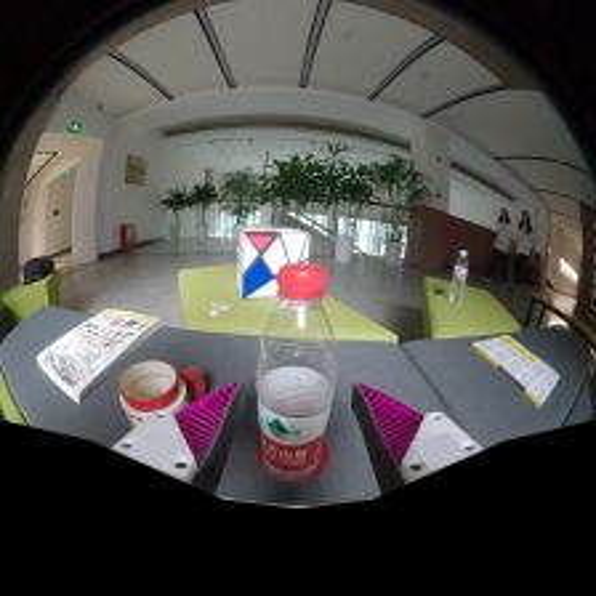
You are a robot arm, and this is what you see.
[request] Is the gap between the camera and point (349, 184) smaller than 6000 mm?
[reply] yes
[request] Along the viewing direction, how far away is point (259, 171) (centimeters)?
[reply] about 722 cm
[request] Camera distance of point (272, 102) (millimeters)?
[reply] about 3206 mm
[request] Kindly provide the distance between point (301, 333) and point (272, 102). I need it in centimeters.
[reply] about 484 cm
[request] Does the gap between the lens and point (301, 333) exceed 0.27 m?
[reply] no
